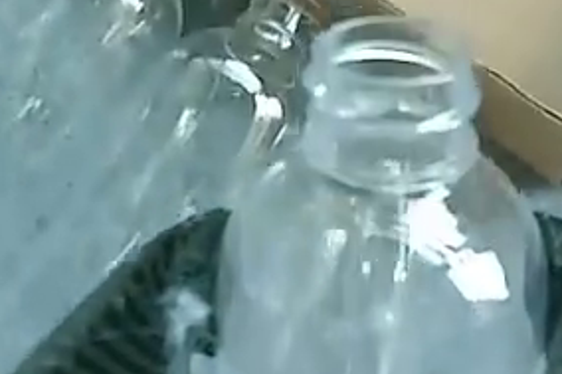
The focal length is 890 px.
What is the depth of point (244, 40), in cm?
21.0
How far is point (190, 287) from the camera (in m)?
0.103
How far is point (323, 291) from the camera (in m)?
0.097
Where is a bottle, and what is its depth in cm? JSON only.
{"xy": [382, 287], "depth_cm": 9.5}
